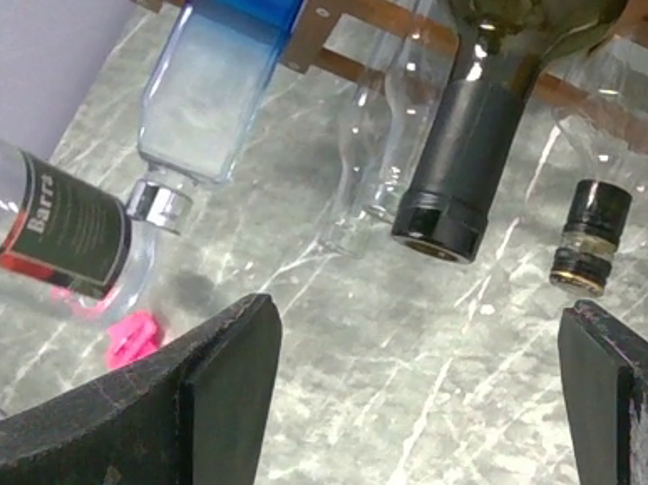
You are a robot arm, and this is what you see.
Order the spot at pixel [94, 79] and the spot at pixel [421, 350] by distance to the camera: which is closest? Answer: spot at pixel [421, 350]
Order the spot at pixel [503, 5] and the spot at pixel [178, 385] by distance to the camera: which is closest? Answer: spot at pixel [178, 385]
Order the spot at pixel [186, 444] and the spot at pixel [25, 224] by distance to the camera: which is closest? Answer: spot at pixel [186, 444]
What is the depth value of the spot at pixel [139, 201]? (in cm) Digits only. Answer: 43.5
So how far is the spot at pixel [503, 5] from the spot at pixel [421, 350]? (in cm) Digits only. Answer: 28.3
